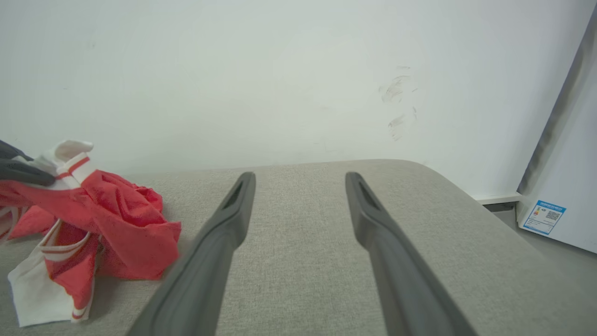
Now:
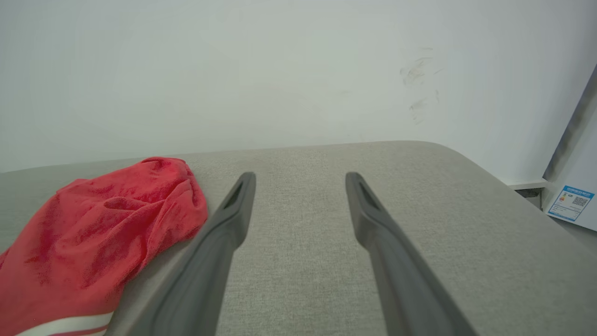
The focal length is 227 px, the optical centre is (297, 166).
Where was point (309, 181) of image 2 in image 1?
[284, 207]
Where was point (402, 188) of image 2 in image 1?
hidden
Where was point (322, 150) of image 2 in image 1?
[300, 171]
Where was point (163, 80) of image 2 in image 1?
[132, 93]
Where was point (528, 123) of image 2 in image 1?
[502, 139]
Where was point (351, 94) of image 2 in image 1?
[330, 110]
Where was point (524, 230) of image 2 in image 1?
[504, 260]
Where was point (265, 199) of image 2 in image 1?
hidden
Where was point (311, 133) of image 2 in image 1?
[291, 149]
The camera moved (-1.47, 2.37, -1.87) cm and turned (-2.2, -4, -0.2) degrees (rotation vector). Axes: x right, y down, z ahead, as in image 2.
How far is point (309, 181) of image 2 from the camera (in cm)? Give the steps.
In image 1: (284, 207)
Lens distortion: small
With the camera's turn undone = (284, 207) rotated by (2.2, 4, 0.2) degrees = (300, 198)
Parallax in y = 198 - 181 = 17 px
Pixels from centre = 198 - 166 = 32 px
Depth = (focal length * move down - pixels from centre * move ahead) / parallax = (227 * 2.37 - 32 * (-1.87)) / 17 = (537.99 - (-59.84)) / 17 = 597.83 / 17 = 35.2 cm
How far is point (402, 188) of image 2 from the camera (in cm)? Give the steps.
In image 1: hidden, so can't triangulate
Estimated depth ~ 33.1 cm
